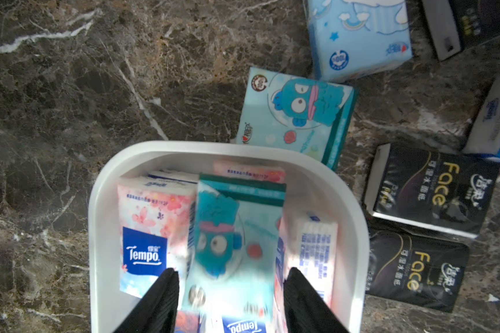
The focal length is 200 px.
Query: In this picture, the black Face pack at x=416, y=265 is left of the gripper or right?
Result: Right
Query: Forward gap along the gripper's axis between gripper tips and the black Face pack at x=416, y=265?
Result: 3.0 cm
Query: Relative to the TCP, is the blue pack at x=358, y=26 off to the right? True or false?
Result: True
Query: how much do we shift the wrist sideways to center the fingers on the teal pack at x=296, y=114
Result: Right: 4.5 cm
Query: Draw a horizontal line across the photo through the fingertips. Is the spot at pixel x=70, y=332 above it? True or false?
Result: False
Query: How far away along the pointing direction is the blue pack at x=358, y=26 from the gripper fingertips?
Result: 8.2 cm
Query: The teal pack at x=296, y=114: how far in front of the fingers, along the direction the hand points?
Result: 6.9 cm
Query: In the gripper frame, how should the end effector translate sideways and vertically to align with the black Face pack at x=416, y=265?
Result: Right: 13.0 cm, then down: 3.3 cm
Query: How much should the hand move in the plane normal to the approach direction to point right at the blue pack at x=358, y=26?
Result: Right: 8.0 cm, then up: 10.5 cm
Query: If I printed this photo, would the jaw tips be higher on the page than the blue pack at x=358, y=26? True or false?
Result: False
